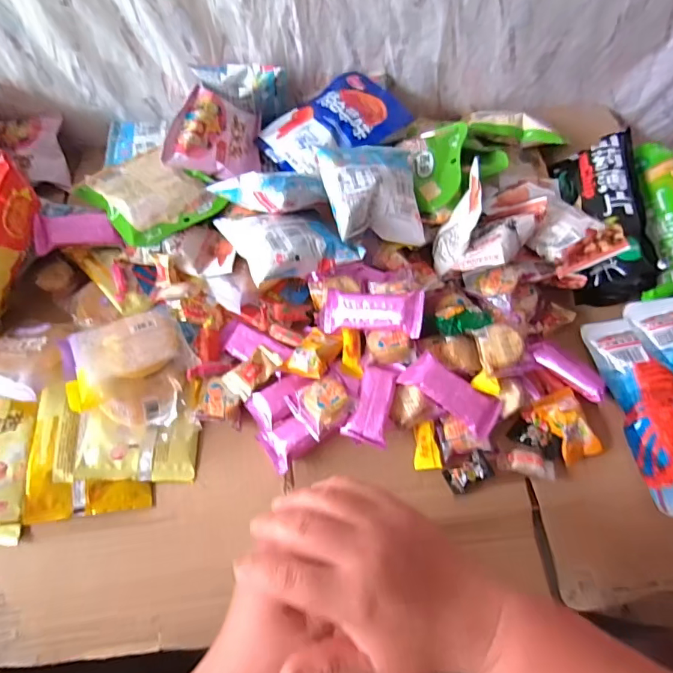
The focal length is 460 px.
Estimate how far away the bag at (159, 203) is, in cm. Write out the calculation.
Endpoints: (72, 193), (226, 204)
Physical span ≈ 18.3 cm
Span in the image = √((226 − 72)² + (204 − 193)²) = 154 px
Depth = focal length × physical span ÷ span in the image = 460 × 18.3 ÷ 154 = 54.7 cm
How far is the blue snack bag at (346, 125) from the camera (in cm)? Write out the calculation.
Endpoints: (277, 168), (389, 91)
Physical span ≈ 17.3 cm
Span in the image = √((389 − 277)² + (168 − 91)²) = 136 px
Depth = focal length × physical span ÷ span in the image = 460 × 17.3 ÷ 136 = 58.5 cm
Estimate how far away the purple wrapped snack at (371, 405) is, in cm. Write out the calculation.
Endpoints: (380, 366), (361, 441)
Physical span ≈ 7.4 cm
Span in the image = √((380 − 361)² + (441 − 366)²) = 77 px
Depth = focal length × physical span ÷ span in the image = 460 × 7.4 ÷ 77 = 44.2 cm
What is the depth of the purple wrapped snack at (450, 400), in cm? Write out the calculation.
Endpoints: (407, 366), (494, 428)
Physical span ≈ 10.1 cm
Span in the image = √((494 − 407)² + (428 − 366)²) = 107 px
Depth = focal length × physical span ÷ span in the image = 460 × 10.1 ÷ 107 = 43.4 cm
